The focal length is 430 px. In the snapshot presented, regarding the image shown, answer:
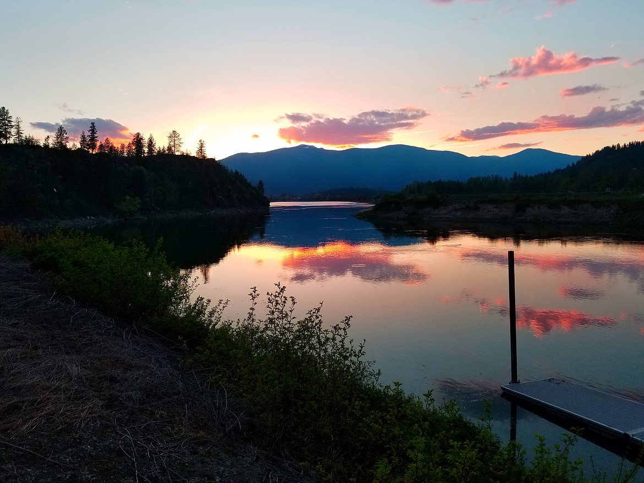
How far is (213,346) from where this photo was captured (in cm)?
1071

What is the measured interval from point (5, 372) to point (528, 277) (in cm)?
2979

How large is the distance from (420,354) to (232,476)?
11147mm

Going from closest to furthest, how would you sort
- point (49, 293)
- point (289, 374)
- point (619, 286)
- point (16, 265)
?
point (289, 374), point (49, 293), point (16, 265), point (619, 286)

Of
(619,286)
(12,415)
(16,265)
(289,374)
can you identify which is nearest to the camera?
(12,415)

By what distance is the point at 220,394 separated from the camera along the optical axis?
8719 mm

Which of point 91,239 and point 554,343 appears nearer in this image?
point 554,343

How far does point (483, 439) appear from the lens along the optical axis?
8.27 meters

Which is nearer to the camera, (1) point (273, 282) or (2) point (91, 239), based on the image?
(2) point (91, 239)

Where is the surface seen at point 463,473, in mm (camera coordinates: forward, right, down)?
(6109, 2024, 3329)

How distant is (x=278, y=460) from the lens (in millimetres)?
6809

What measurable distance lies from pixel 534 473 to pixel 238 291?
2088 centimetres

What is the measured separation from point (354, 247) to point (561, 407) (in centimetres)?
3719

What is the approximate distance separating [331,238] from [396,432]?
51.2 m

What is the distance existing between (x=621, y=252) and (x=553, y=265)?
38.2 ft

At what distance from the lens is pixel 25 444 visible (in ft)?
16.9

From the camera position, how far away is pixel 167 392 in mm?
7871

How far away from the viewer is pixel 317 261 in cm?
3778

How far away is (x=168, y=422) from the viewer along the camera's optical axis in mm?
6738

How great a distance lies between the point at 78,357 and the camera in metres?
8.46

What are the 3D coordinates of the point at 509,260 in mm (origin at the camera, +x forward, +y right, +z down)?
(15227, 6715, 688)

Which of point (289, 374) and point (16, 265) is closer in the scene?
point (289, 374)

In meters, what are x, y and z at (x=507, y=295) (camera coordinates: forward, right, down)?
(24.69, 10.73, 3.12)
